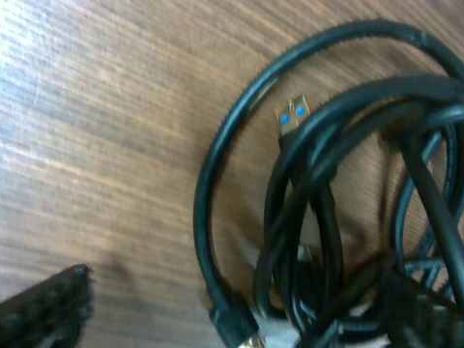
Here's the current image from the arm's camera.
- Which horizontal and vertical shift centers the end effector on the plug at (233, 319), in centimetres? No need to be exact.
- 0 cm to the left and 3 cm down
